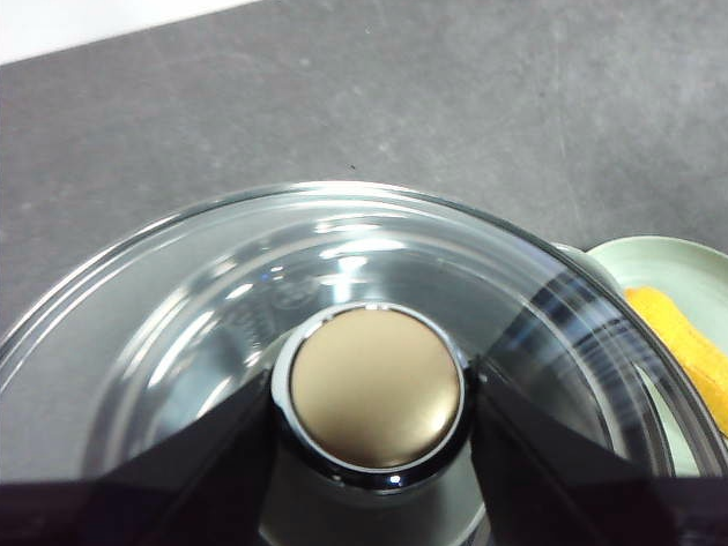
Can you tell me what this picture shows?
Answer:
A close view of a clear glass lid with a gold-topped round knob held by dark gripper fingers, above a dark grey surface with a pale green plate holding something yellow at the right.
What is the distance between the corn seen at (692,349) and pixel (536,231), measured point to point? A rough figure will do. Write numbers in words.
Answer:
One hundred fifty-three millimetres.
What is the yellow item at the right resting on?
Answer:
It is resting on a pale green plate.
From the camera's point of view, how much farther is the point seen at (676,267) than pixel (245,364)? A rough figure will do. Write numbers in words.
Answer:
Two hundred fifty-six millimetres.
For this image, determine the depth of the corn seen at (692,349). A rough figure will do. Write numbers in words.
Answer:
Three hundred seventy millimetres.
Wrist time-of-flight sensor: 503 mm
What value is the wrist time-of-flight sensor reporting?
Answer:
503 mm
